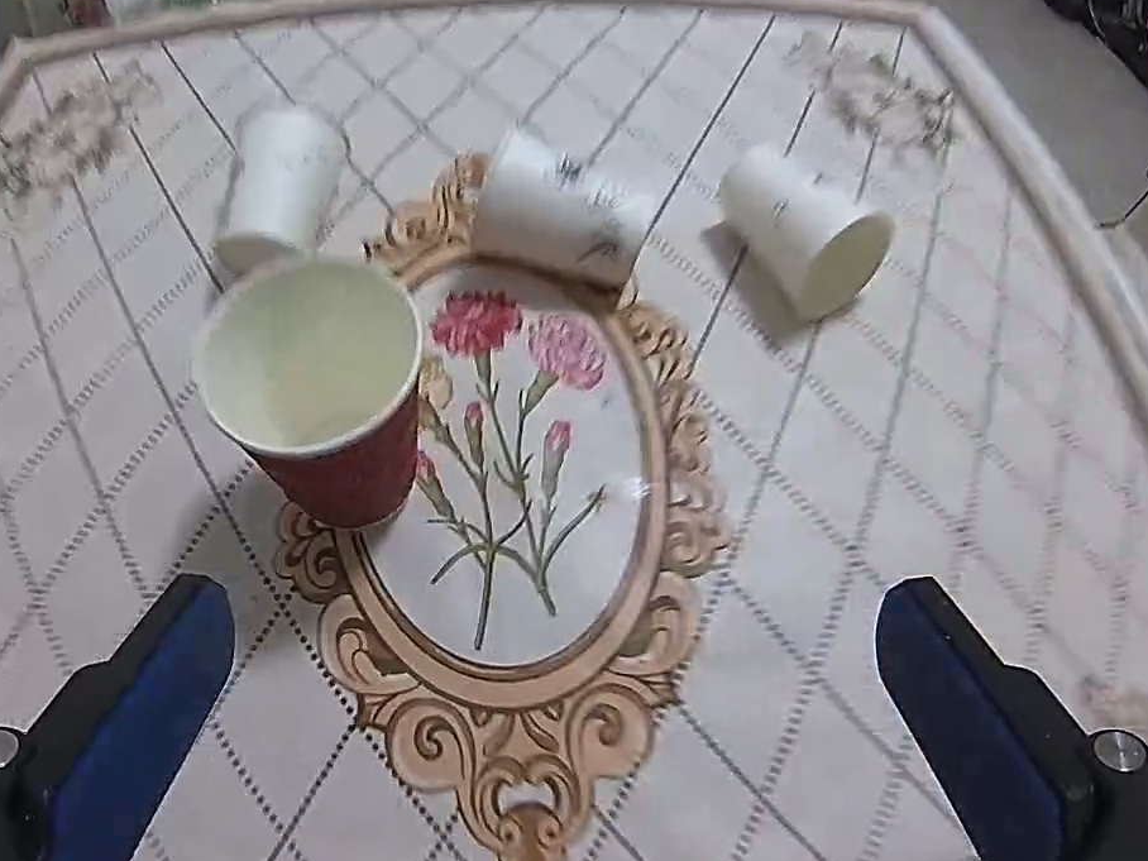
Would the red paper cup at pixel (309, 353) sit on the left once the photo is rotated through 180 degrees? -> no
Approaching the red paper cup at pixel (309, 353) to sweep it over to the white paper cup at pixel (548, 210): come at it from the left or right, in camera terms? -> left
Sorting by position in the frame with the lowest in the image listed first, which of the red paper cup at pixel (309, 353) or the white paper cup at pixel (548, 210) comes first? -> the red paper cup
